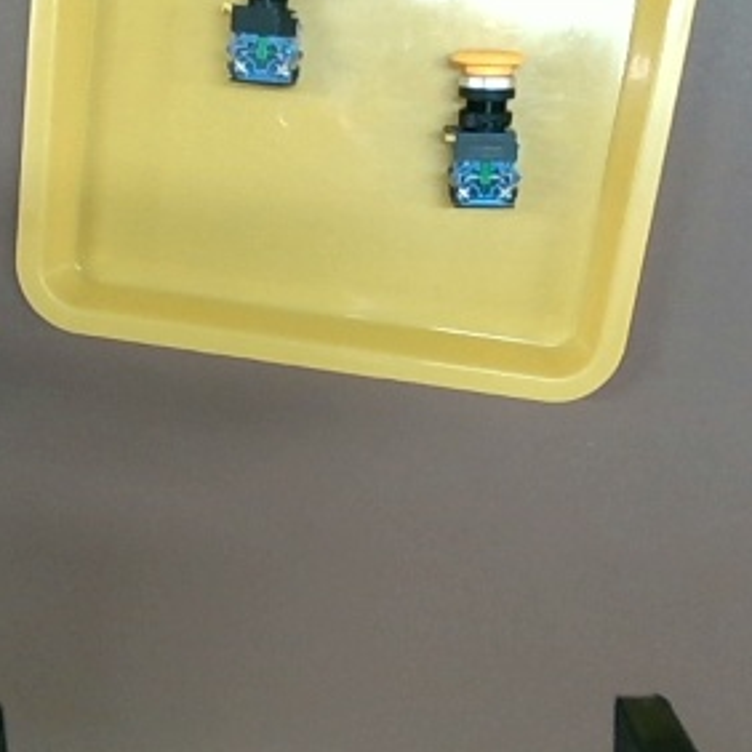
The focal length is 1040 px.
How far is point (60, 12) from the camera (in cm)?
52.8
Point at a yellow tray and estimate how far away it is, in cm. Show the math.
Pixel: (209, 214)
Edge pixels: (30, 64), (663, 155)
Apparent size = √((663 − 30)² + (155 − 64)²) = 640 px
Real size ≈ 33.1 cm
Distance = focal length × real size ÷ apparent size = 1040 × 33.1 ÷ 640 = 53.8 cm
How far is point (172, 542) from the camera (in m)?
0.622
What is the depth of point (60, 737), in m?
0.657
